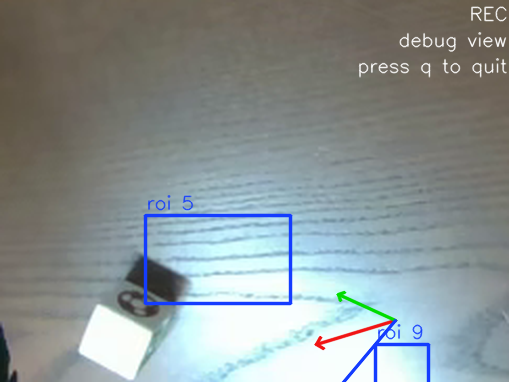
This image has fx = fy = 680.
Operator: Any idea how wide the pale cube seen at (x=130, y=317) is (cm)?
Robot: I'd say 3.3 centimetres.
